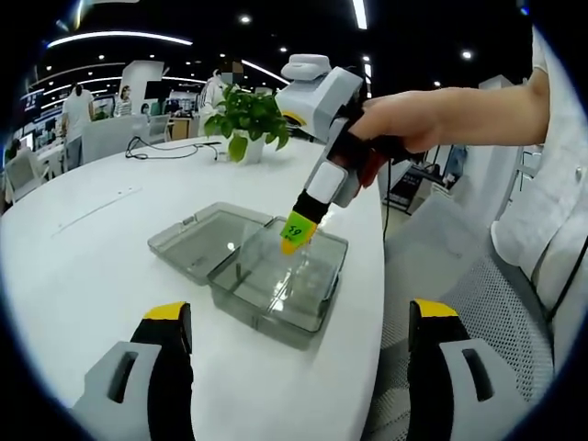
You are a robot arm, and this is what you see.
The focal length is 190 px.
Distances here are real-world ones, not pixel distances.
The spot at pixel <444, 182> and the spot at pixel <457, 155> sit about 47.0 cm from each other.
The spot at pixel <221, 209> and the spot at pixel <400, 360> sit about 35.1 cm from each other.
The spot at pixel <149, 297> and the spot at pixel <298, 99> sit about 25.9 cm from each other.
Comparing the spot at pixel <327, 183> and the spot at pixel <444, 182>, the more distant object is the spot at pixel <444, 182>.
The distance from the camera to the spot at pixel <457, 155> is 193.8 cm.
